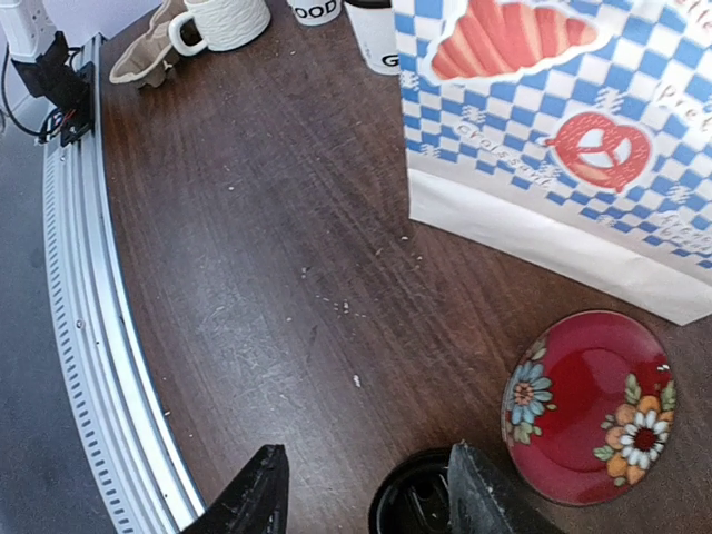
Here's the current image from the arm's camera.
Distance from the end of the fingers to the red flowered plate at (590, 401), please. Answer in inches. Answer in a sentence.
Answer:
Distance from the claw tips to the red flowered plate at (590, 401) is estimated at 9.7 inches.
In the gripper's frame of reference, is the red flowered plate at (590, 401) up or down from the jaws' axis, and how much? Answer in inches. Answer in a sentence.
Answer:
The up/down move of the end effector in its own frame that lines it up with the red flowered plate at (590, 401) is 4.5 inches down.
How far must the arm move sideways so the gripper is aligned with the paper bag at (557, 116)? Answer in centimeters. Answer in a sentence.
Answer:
The off-center distance of the paper bag at (557, 116) from the gripper centerline is 8.6 centimeters right.
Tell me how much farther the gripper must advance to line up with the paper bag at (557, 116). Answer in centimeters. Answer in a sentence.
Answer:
Along the tool axis, the paper bag at (557, 116) sits beyond the tool tip by 9.8 centimeters.
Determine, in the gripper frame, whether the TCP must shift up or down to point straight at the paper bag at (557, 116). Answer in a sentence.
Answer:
In gripper coordinates, the vertical direction toward the paper bag at (557, 116) is up.
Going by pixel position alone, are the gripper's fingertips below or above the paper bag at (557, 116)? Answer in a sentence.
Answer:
The gripper's fingertips appear below the paper bag at (557, 116) in the photo.
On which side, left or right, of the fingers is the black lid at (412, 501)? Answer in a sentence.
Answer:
To reach the black lid at (412, 501), the hand has to go right.
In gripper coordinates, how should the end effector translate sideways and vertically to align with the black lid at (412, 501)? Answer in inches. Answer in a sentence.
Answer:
The alignment correction needed for the black lid at (412, 501) in the gripper's own frame is 1.2 inches right and 5.7 inches down.
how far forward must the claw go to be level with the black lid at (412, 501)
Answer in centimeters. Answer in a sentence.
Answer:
The forward distance from the fingertips along the gripper's axis to the black lid at (412, 501) is 7.3 centimeters.
